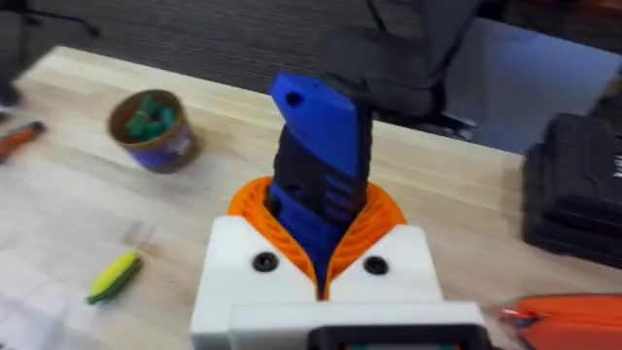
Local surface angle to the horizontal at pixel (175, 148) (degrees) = 84
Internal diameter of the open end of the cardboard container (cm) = 13.0
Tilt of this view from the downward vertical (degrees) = 35
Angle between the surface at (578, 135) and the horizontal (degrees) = 4
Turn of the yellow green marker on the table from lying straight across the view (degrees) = 62
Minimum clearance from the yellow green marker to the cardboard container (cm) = 15.3
